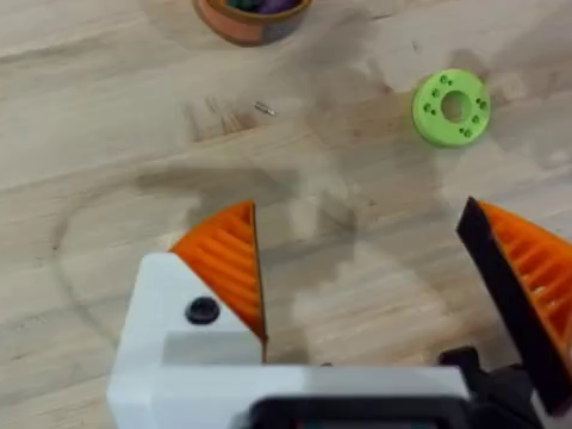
Q1. I want to know how far the point at (88,25) is from the camera.
a: 84.8 cm
b: 43.0 cm
A1. b: 43.0 cm

Q2. Find the depth of the point at (61,61).
a: 419.4 cm
b: 42.1 cm
c: 90.6 cm
d: 194.9 cm
A2. b: 42.1 cm

Q3. Give me the depth of the point at (2,29).
a: 23.8 cm
b: 41.5 cm
A3. b: 41.5 cm

Q4. Would you say the point at (0,70) lies more than 20 cm from where the camera is?
a: No
b: Yes
A4. b: Yes

Q5. What is the direct line distance between the point at (61,61) and the point at (2,29)?
a: 6.6 cm
b: 11.3 cm
A5. a: 6.6 cm

